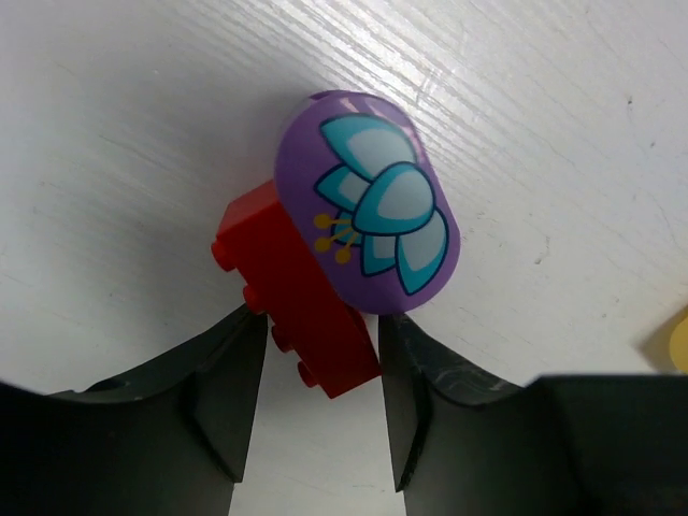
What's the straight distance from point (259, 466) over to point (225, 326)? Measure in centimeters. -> roughly 9.8 cm
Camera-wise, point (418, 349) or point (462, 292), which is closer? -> point (418, 349)
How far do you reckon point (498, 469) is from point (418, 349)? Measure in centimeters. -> roughly 5.0 cm
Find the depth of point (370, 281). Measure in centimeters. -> roughly 11.7 cm
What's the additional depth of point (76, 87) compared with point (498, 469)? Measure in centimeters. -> roughly 7.3 cm
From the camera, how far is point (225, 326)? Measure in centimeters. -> roughly 11.5 cm
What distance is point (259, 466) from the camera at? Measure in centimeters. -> roughly 18.2 cm
